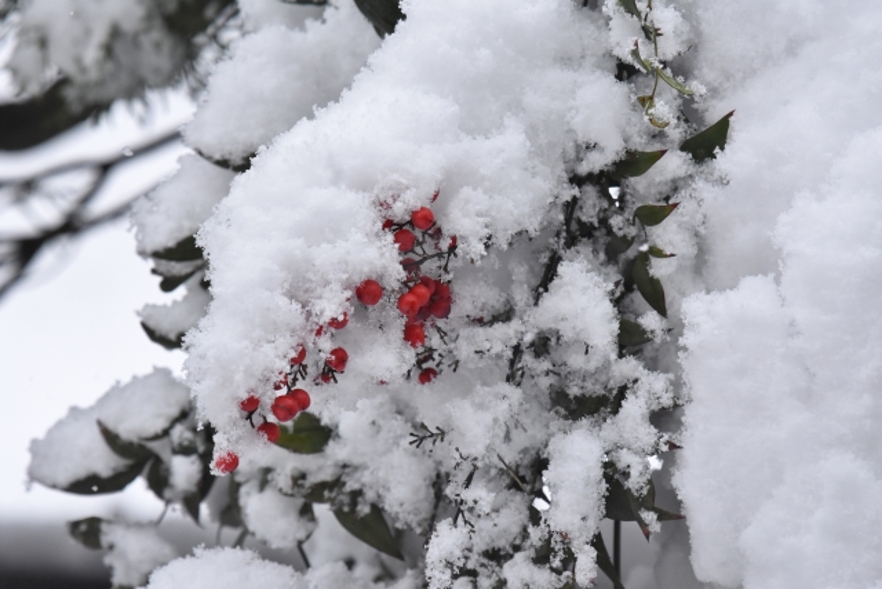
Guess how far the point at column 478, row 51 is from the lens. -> 29.1 cm
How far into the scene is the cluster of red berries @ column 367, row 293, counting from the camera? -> 26.3 cm
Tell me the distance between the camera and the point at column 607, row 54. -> 30.9 cm
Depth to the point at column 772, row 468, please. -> 27.2 cm
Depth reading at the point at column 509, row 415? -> 30.1 cm
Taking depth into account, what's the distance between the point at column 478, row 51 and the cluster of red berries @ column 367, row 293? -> 7.7 cm
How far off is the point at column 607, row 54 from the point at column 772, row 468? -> 12.4 cm
